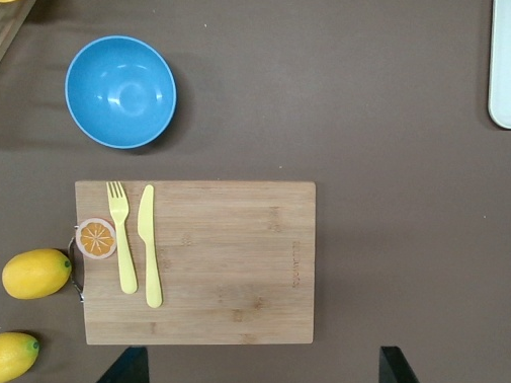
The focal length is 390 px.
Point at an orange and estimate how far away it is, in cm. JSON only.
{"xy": [96, 233], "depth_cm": 54.0}
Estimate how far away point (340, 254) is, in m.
0.57
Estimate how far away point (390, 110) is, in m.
0.55
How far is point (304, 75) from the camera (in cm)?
53.8
